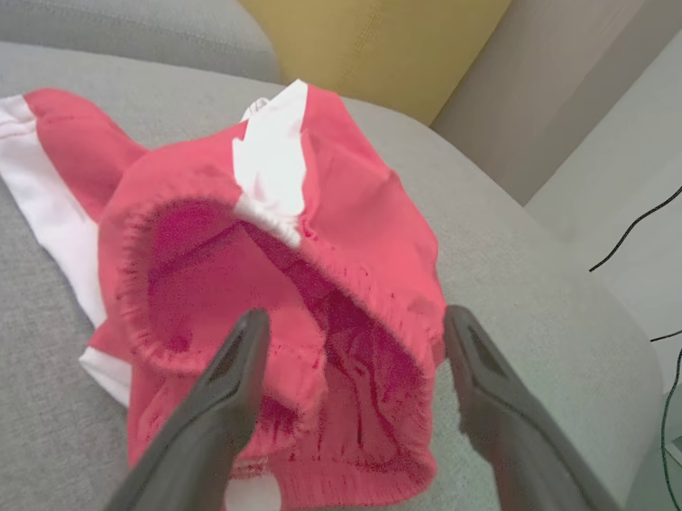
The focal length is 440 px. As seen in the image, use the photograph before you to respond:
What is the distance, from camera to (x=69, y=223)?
0.184m

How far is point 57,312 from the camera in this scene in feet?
0.532

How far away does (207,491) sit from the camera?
67 mm

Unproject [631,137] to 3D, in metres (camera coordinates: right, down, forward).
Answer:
(0.594, -0.243, 0.886)

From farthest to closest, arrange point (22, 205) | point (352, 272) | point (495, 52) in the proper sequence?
point (495, 52)
point (22, 205)
point (352, 272)

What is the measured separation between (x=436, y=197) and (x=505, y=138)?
496 millimetres

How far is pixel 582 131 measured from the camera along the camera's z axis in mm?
909

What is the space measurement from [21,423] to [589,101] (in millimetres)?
950

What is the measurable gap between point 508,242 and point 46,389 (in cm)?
40.4

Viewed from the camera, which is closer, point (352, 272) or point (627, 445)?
point (352, 272)

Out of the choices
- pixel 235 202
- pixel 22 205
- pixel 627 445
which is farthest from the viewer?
pixel 627 445

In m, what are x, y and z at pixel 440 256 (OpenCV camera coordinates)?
(0.077, 0.001, 0.340)

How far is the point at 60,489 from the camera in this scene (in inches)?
4.94

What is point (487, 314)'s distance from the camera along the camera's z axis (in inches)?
12.53

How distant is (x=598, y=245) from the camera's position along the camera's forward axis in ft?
3.105

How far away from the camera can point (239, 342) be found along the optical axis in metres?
0.093

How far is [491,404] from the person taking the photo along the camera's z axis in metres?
0.075

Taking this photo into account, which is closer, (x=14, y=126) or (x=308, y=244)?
(x=308, y=244)

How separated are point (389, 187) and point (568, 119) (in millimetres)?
725

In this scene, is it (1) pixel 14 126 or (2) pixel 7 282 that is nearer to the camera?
(2) pixel 7 282

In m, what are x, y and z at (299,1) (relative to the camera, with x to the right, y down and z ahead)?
(-0.065, -0.398, 0.707)

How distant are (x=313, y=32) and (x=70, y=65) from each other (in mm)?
471

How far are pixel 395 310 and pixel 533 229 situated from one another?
43.6 centimetres
